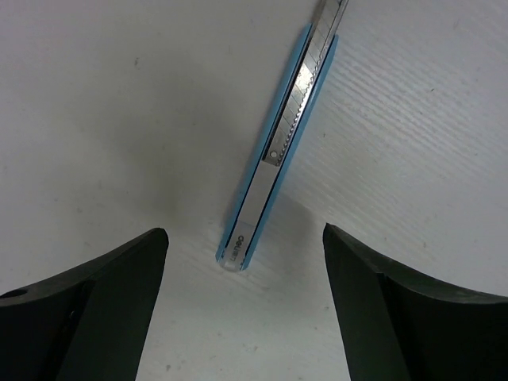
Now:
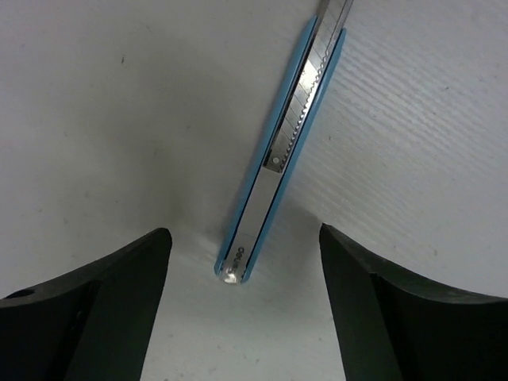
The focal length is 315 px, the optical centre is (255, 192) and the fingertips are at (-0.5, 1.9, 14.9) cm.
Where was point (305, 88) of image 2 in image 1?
[300, 89]
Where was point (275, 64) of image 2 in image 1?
[273, 67]
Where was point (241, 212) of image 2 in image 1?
[241, 203]
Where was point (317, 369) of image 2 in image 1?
[314, 358]
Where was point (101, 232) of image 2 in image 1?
[110, 222]
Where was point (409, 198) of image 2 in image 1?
[398, 193]
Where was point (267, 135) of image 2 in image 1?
[266, 132]
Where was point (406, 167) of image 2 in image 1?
[395, 163]
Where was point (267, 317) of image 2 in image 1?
[265, 306]
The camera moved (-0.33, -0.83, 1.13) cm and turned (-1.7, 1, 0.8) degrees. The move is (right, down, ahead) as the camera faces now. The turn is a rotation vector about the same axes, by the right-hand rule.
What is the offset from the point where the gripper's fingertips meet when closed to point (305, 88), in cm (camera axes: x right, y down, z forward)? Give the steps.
Match in image 1: (300, 89)
Lens distortion: small
With the camera's turn undone = (300, 89) rotated by (1.7, -1, -0.8) degrees = (293, 78)
Parallax in x = 293 - 305 = -12 px
Pixels from centre = 293 - 255 = 38 px
Depth = (focal length × move right - pixels from centre × move ahead) / parallax = (315 × (-0.33) - 38 × 1.13) / (-12) = (-103.95 - 42.94) / (-12) = -146.89 / (-12) = 12.2 cm
Right of the camera = (x - centre x) × depth / focal length = (305 - 255) × 12.2 / 315 = 1.9 cm
Down from the camera = (y - centre y) × depth / focal length = (88 - 192) × 12.2 / 315 = -4.0 cm
From the fingertips = (right, down, depth) - fingertips = (1.9, -4.0, 12.2) - (-0.5, 1.9, 14.9) = (2.4, -5.9, -2.7) cm
Would closing now pinch that exact spot? no
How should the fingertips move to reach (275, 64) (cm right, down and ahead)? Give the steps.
Match in image 1: (273, 67)
Lens distortion: small
With the camera's turn undone = (273, 67) rotated by (1.7, -1, -0.8) degrees = (266, 56)
Parallax in x = 266 - 275 = -9 px, too small to triangulate
Depth by eye ≈ 13.2 cm
Right of the camera = (x - centre x) × depth / focal length = (275 - 255) × 13.2 / 315 = 0.8 cm
Down from the camera = (y - centre y) × depth / focal length = (64 - 192) × 13.2 / 315 = -5.4 cm
From the fingertips = (right, down, depth) - fingertips = (0.8, -5.4, 13.2) - (-0.5, 1.9, 14.9) = (1.3, -7.3, -1.7) cm
Would closing now pinch that exact spot? no
